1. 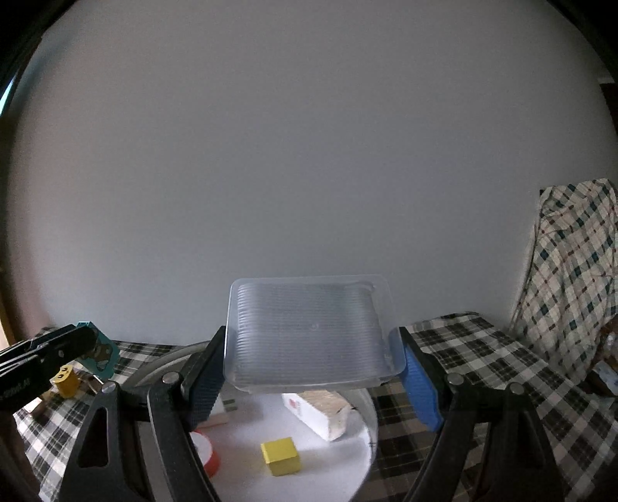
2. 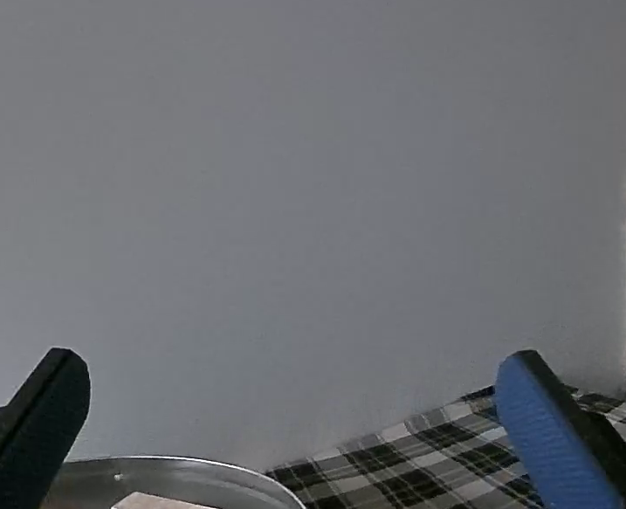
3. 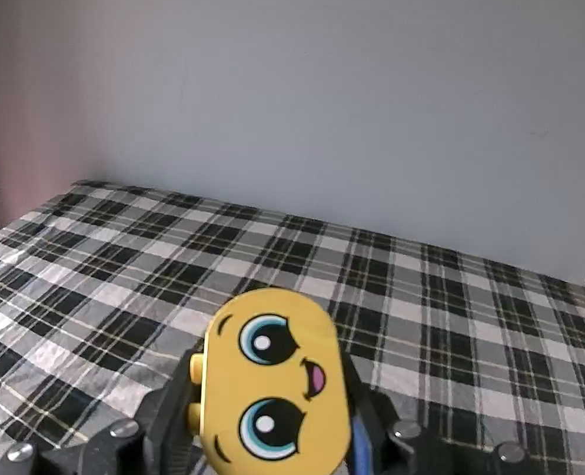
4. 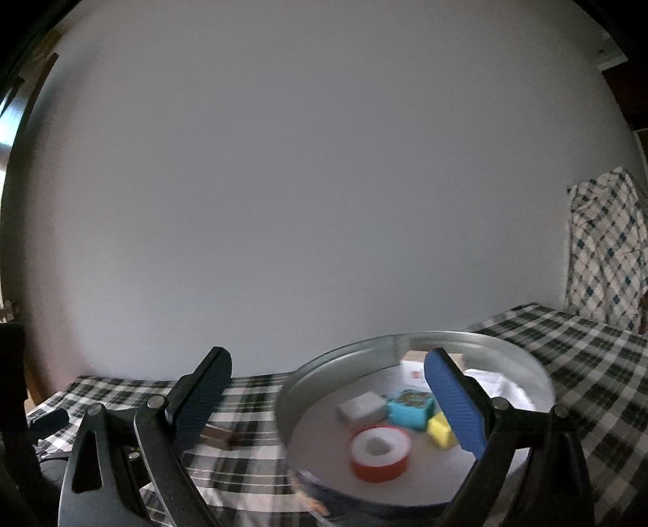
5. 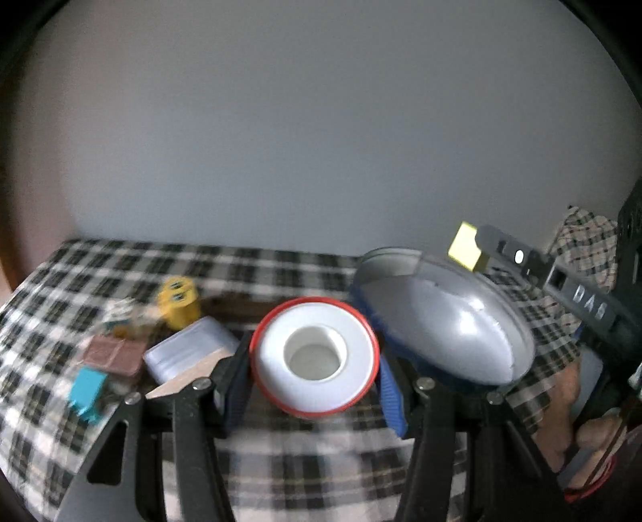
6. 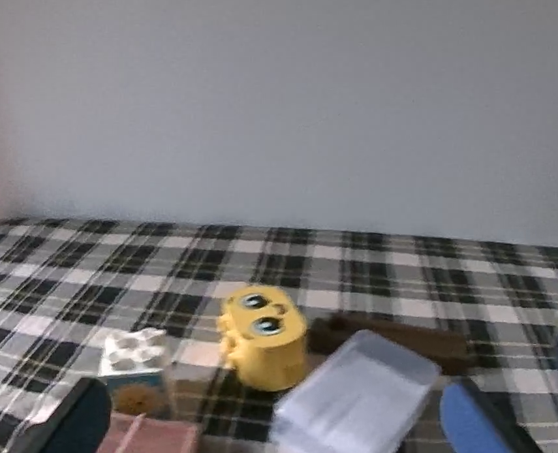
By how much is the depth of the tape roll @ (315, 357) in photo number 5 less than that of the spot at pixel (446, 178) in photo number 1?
24.3 centimetres
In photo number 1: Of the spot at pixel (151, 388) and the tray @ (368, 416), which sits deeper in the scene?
The tray @ (368, 416)
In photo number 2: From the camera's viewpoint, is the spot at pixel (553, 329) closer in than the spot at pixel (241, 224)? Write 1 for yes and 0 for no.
0
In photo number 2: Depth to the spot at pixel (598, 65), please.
Roughly 59.2 centimetres
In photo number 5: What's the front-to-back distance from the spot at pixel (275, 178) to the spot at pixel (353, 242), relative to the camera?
Roughly 8.0 centimetres
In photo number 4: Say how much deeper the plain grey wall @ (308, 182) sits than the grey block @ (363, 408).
Roughly 13.8 centimetres
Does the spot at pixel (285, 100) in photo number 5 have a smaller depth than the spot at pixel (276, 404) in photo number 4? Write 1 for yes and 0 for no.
0
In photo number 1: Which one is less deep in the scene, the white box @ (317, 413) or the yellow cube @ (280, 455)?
The yellow cube
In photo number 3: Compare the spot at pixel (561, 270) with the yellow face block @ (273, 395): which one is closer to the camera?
The yellow face block @ (273, 395)
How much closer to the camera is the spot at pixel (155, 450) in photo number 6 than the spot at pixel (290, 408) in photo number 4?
8.6 centimetres
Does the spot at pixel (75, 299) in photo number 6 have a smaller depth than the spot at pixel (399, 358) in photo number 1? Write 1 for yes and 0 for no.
0
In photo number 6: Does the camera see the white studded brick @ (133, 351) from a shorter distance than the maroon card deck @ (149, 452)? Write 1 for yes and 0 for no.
0
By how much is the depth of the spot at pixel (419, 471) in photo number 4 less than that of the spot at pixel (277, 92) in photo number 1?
13.3 centimetres
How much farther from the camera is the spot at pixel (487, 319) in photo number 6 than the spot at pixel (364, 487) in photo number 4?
10.7 centimetres
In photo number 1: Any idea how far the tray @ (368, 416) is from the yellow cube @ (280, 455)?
Roughly 8.6 centimetres
